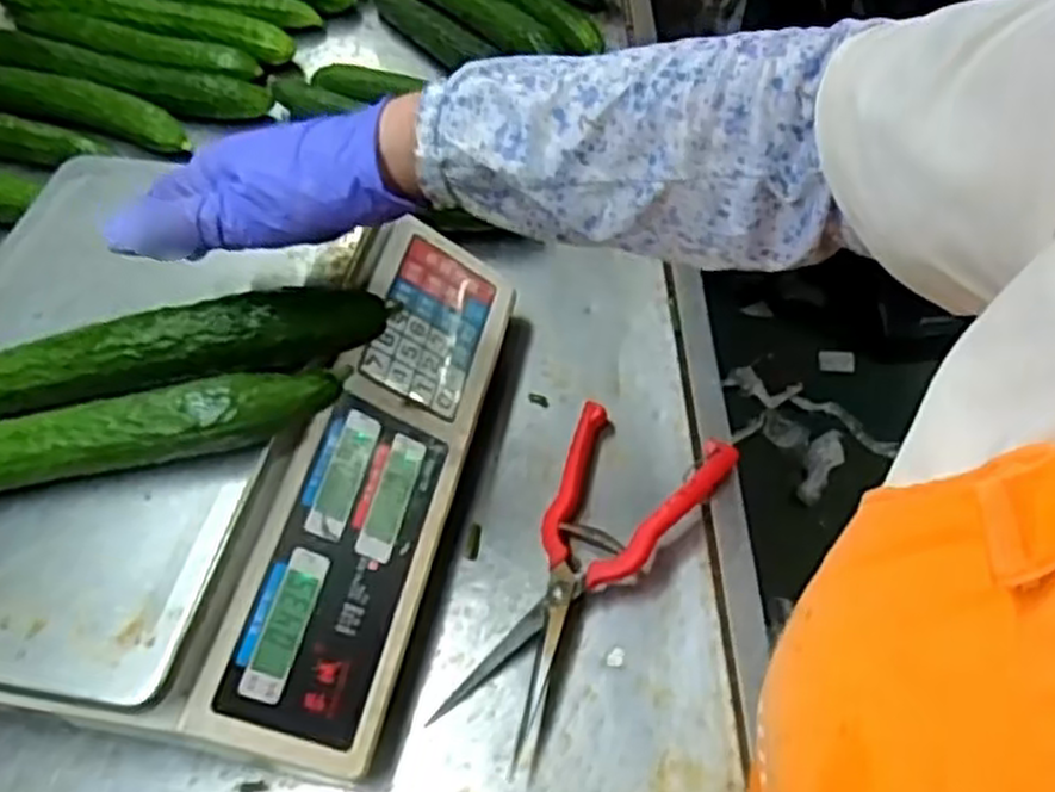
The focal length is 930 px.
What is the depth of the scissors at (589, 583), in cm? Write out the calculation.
Edges: (590, 402), (427, 726)
True size across the line of sight ≈ 21.8 cm
Size in the image = √((590 - 427)² + (726 - 402)²) = 363 px
Depth = focal length × true size / size in the image = 930 × 21.8 / 363 = 55.9 cm
